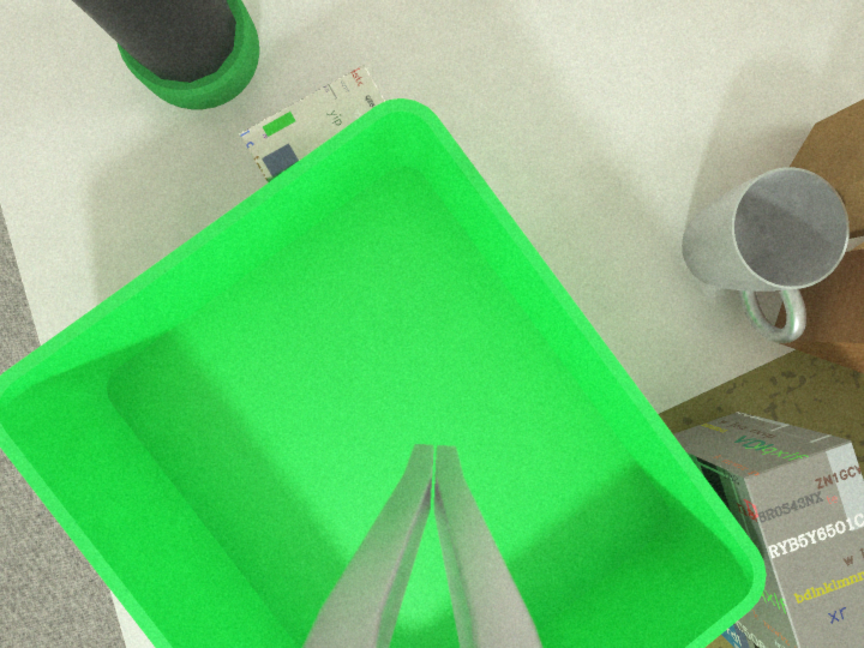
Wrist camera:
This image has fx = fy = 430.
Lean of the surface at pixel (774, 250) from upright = 12°
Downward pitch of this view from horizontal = 87°
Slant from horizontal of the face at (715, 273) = 83°
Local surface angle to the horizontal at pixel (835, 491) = 0°
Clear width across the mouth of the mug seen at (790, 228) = 72 millimeters
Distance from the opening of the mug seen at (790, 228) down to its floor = 57 millimeters
